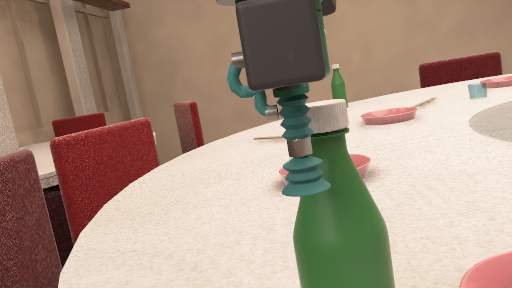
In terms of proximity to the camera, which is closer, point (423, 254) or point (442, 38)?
point (423, 254)

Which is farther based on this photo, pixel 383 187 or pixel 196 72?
pixel 196 72

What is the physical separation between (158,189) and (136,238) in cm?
31.1

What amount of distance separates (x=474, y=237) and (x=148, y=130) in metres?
1.510

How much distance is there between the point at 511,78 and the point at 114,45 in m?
4.414

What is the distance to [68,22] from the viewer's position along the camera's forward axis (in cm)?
380.9

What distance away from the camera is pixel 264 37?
0.178m

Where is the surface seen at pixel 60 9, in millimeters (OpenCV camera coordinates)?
(-1612, -1109, 3733)

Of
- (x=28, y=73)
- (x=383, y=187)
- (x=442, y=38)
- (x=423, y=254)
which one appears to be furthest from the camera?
(x=442, y=38)

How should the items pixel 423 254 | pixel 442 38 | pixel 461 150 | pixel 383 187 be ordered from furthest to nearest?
1. pixel 442 38
2. pixel 461 150
3. pixel 383 187
4. pixel 423 254

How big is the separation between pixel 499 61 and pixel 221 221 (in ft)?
7.600

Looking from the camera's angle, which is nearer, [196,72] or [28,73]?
[28,73]

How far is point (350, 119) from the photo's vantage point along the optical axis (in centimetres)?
157.4

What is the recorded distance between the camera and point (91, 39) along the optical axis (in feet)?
14.663

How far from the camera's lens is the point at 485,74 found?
8.150ft

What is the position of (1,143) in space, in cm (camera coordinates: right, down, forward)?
(-155.5, -0.3, 276.6)

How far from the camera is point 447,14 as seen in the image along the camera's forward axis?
4.870 metres

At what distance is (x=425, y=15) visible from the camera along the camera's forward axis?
4893 mm

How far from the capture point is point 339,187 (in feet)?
0.871

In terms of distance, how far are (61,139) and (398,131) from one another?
109.3 cm

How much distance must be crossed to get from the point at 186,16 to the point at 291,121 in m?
5.191

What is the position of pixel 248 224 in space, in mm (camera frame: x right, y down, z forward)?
(-11, 117, 660)

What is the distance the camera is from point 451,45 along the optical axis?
4920 millimetres
